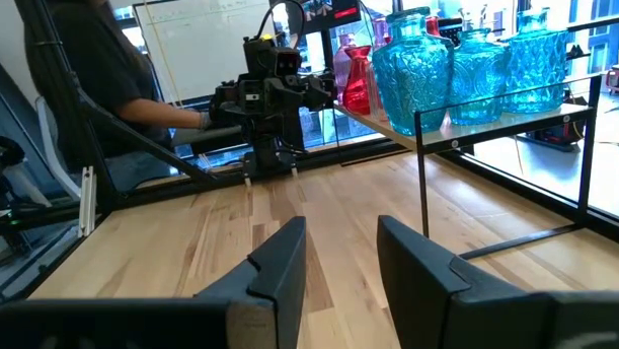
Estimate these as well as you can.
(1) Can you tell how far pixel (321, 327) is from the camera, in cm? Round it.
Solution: about 32 centimeters
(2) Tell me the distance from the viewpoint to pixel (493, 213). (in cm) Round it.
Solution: about 46 centimeters
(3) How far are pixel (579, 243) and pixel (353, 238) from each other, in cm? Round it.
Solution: about 26 centimeters
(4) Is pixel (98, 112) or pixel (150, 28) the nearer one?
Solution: pixel (98, 112)
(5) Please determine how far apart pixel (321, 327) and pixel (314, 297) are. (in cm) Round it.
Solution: about 4 centimeters
